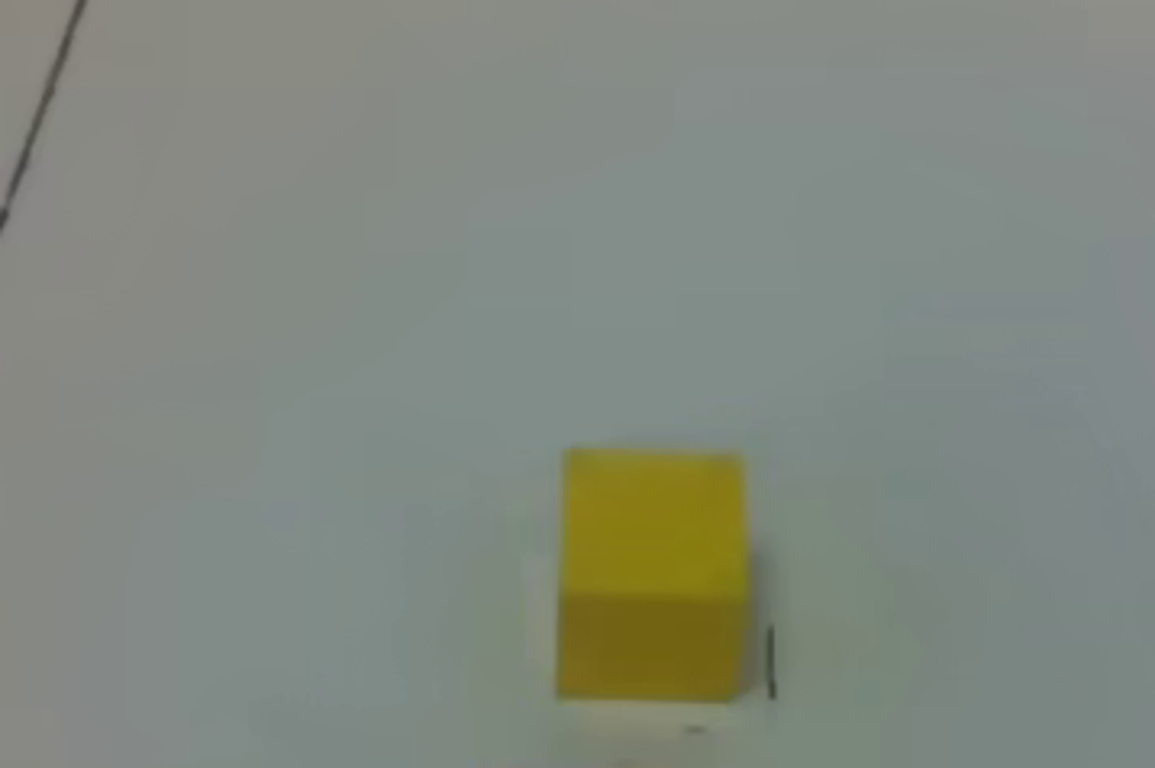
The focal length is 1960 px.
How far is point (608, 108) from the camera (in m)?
0.580
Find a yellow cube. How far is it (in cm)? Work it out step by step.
Location: (656, 582)
Edges: (652, 697), (659, 452)
Apparent size = sqrt((659 - 652)^2 + (697 - 452)^2) = 245 px
Actual size: about 5.5 cm
Distance = focal length * actual size / apparent size = 1960 * 5.5 / 245 = 44.0 cm
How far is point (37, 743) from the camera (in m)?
0.422
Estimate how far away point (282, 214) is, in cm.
53.7
